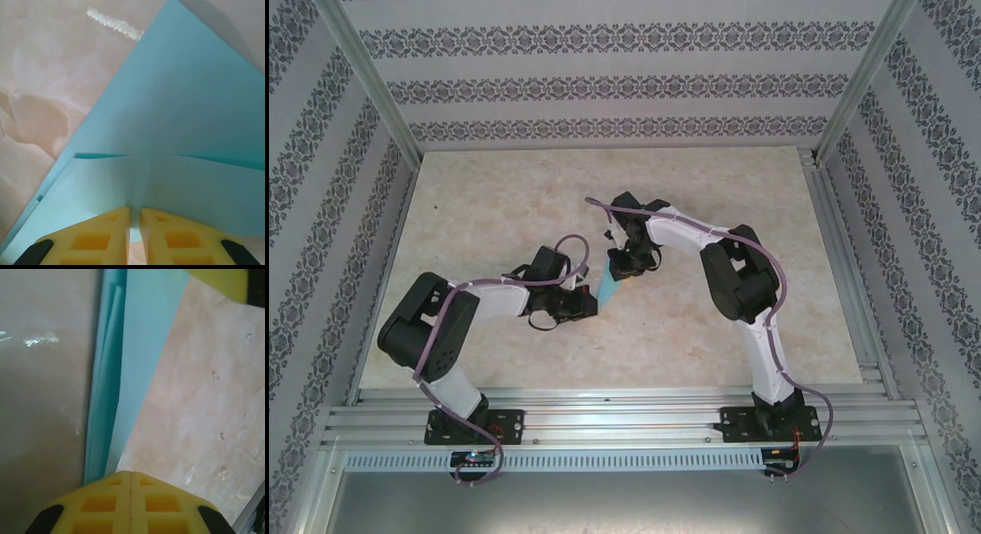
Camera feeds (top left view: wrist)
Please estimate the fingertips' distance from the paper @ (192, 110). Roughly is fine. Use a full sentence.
Measured at the fingertips, my distance to the paper @ (192, 110) is 5 cm.

